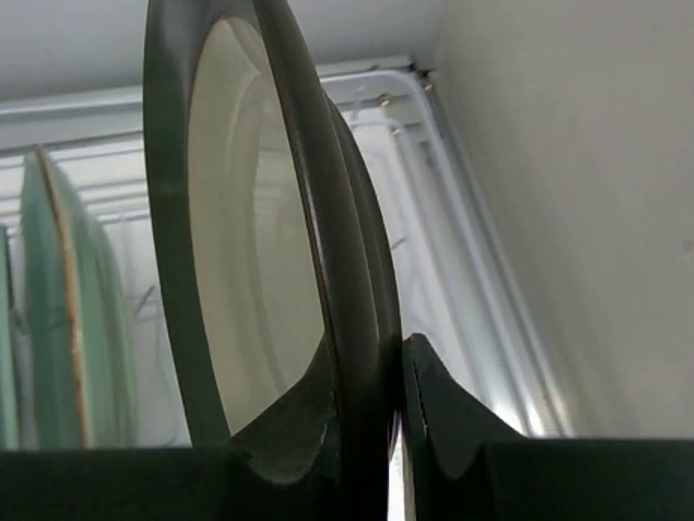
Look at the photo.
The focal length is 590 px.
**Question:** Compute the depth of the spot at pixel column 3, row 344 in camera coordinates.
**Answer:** 21.3cm

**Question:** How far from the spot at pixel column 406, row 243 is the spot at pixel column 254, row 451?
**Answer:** 36.5cm

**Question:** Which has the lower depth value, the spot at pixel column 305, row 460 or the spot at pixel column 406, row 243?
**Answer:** the spot at pixel column 305, row 460

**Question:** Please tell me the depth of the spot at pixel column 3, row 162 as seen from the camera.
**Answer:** 41.5cm

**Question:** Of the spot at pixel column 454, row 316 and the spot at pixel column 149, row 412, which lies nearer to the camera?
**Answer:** the spot at pixel column 149, row 412

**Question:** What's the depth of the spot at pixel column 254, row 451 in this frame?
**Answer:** 7.6cm

